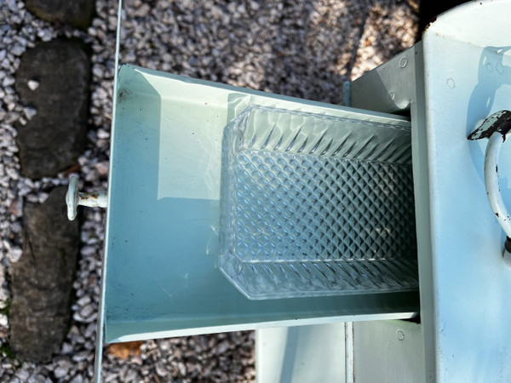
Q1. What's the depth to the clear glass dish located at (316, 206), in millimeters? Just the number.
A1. 497

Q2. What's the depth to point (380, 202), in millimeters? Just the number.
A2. 516

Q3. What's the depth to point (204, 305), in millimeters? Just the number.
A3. 465

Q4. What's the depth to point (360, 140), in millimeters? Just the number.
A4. 506

